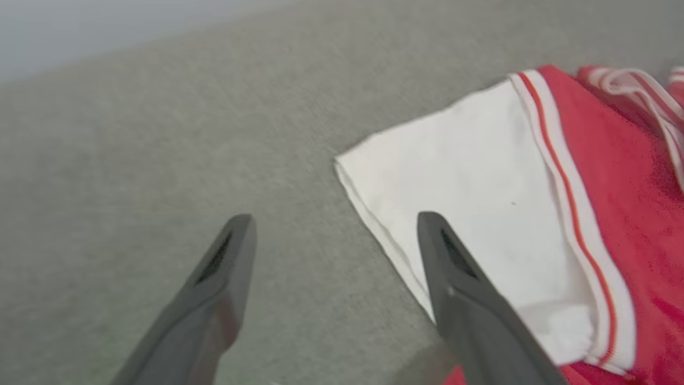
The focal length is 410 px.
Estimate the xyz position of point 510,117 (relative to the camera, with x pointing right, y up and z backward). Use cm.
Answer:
(9.7, 4.3, -23.2)

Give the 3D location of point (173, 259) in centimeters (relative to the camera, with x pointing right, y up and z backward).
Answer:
(-7.7, -3.1, -19.0)

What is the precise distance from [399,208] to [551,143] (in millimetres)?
96

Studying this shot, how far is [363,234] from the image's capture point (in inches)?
8.07

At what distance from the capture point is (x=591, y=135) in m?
0.23

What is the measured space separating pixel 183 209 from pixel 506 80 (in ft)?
0.66

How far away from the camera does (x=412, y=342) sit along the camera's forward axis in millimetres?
189

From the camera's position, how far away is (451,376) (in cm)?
16.9

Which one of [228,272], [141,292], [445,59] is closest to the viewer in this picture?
[228,272]

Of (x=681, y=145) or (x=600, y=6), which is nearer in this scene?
(x=681, y=145)

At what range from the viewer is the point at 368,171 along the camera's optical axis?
8.36 inches

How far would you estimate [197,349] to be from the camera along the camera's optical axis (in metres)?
0.07

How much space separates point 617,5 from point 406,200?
27.0cm

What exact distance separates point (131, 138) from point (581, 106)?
0.834 ft

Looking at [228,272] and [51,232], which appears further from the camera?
[51,232]

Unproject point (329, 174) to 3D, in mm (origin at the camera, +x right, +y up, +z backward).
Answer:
(-7, 10, -217)

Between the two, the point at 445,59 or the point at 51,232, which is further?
the point at 445,59

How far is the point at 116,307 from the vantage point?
18.0cm

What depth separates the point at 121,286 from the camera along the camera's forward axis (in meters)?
0.18

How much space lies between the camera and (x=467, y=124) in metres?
0.23

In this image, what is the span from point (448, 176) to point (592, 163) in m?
0.08

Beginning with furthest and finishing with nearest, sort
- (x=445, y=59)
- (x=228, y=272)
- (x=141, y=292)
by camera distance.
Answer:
(x=445, y=59) → (x=141, y=292) → (x=228, y=272)

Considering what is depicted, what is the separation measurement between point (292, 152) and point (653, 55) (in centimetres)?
28.5
